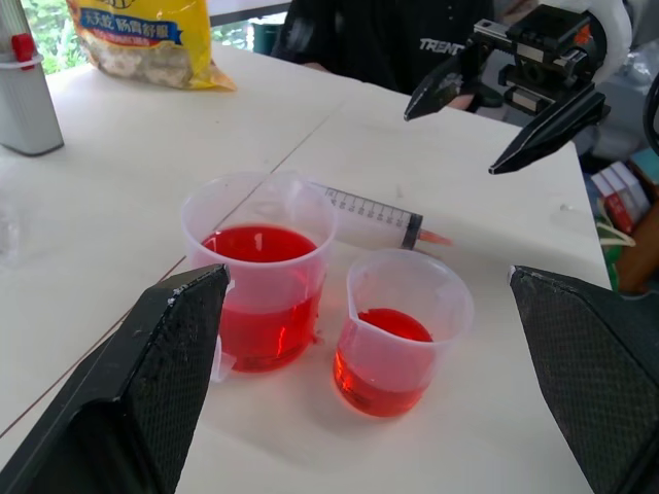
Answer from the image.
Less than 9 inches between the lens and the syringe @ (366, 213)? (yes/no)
No

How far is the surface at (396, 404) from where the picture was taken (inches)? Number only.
10.0

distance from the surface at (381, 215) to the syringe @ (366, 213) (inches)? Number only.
0.6

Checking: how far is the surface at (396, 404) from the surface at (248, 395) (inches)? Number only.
3.8

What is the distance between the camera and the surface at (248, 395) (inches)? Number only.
10.3

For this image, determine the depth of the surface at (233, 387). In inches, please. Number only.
10.4

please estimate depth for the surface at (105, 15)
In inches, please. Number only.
19.7

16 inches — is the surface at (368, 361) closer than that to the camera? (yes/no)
Yes

